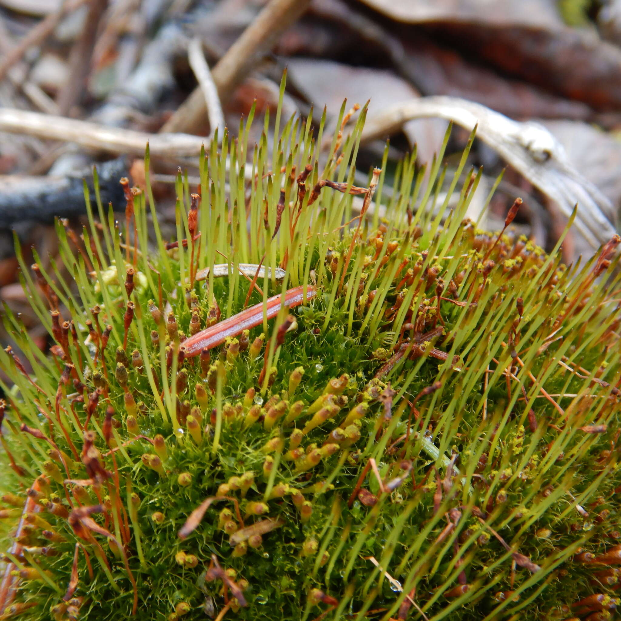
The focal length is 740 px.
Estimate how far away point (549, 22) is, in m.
0.167
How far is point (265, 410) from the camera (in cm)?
7.6
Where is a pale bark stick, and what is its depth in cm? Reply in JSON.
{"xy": [206, 87], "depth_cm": 13.4}
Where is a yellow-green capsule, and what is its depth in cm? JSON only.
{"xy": [320, 418], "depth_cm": 7.6}
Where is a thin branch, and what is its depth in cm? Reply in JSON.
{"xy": [514, 151], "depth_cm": 11.0}
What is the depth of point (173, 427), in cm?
7.7
